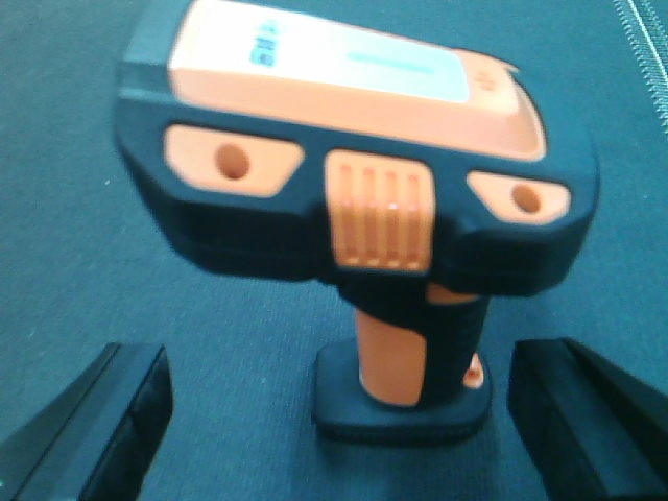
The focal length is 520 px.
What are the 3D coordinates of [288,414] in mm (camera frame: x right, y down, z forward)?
(-19, 85, 243)

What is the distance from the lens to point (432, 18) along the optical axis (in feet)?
1.514

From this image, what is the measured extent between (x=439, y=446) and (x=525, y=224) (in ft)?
0.519

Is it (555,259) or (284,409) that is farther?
(284,409)

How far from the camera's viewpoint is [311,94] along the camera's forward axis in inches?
4.04

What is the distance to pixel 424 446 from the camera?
0.229 metres

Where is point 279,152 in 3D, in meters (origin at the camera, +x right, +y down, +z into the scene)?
(-0.009, -0.015, 0.098)

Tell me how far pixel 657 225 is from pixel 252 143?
27.6 cm

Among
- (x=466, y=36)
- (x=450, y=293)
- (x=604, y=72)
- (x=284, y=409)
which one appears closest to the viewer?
(x=450, y=293)

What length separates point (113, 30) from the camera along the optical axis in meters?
0.506

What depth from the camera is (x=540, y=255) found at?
10.5 cm

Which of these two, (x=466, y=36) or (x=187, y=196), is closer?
(x=187, y=196)

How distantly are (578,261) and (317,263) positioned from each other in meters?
0.221

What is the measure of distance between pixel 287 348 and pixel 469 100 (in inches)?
7.27

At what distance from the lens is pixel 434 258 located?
10.8 cm

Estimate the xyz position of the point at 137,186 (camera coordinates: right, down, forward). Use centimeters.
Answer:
(-3.5, -0.9, 9.6)

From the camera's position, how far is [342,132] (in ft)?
0.333

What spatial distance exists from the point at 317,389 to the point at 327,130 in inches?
6.13

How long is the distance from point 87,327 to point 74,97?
238 mm

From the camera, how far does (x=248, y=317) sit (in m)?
0.277

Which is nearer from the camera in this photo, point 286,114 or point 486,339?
point 286,114

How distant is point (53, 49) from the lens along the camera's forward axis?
49.4 cm

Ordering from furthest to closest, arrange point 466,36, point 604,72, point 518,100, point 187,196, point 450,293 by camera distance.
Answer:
point 466,36 → point 604,72 → point 450,293 → point 518,100 → point 187,196
